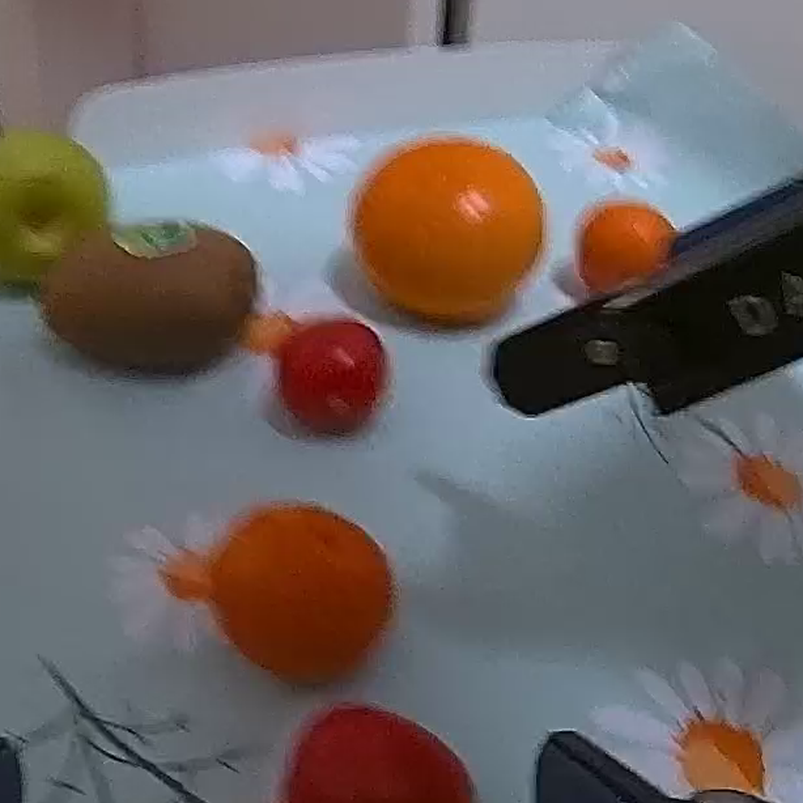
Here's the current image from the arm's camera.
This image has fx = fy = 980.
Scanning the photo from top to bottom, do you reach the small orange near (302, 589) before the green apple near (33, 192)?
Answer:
no
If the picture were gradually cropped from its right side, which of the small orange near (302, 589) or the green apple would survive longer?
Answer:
the green apple
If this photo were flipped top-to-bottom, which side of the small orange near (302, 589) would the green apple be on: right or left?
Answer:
left
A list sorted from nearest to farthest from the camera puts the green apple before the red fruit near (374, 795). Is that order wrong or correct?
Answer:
wrong
